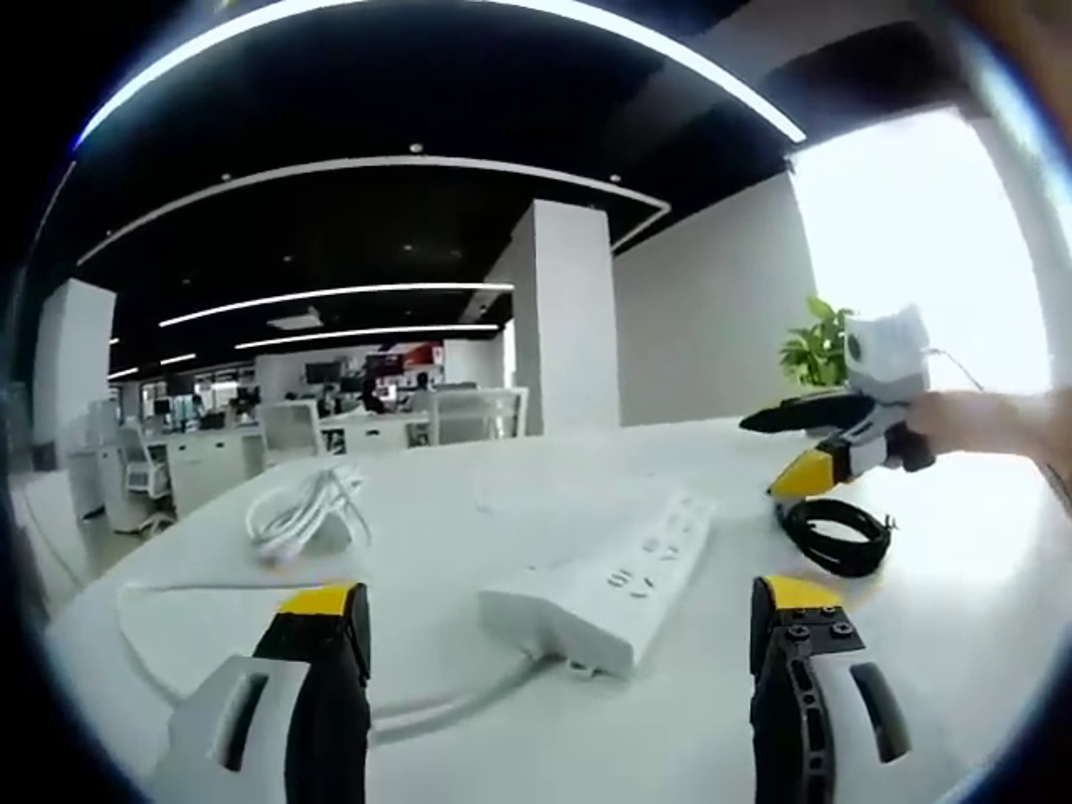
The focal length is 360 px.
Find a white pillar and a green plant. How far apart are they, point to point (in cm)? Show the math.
White pillar: at (556, 258), depth: about 261.8 cm
Green plant: at (813, 355), depth: about 74.1 cm
Offset across the image: about 129.6 cm
Depth offset = 261.8 - 74.1 = 187.7 cm
Distance = sqrt(offset across the image^2 + depth offset^2) = sqrt(129.6^2 + 187.7^2) = 228.1 cm
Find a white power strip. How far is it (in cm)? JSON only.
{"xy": [593, 610], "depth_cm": 14.3}
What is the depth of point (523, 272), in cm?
279.4
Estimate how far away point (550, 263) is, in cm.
259.6
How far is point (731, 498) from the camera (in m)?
0.354
